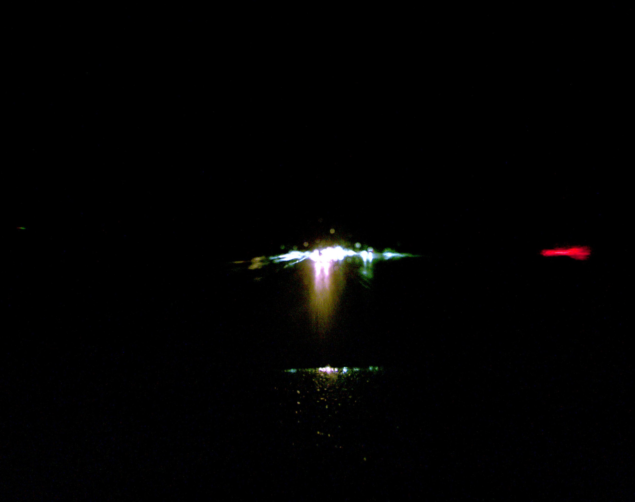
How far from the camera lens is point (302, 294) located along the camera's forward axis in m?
8.82

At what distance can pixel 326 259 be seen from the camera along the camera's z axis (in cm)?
3624

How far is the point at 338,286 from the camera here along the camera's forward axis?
34.2ft

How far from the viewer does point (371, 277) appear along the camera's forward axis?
13.3m

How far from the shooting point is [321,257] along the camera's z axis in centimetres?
3399

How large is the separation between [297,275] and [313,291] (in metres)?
6.51

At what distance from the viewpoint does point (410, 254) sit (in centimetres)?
3643

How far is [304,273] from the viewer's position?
57.1 ft

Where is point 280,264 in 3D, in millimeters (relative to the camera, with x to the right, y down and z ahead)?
(-4316, 1290, 25478)

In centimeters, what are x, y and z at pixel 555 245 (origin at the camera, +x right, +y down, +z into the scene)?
(2711, -90, 2559)

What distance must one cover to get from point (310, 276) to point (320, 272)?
2.81m

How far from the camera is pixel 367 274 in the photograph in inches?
581

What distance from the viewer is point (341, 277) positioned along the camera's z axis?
546 inches

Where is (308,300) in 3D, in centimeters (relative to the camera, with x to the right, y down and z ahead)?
(-35, 162, 770)

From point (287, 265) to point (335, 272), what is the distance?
1508 centimetres
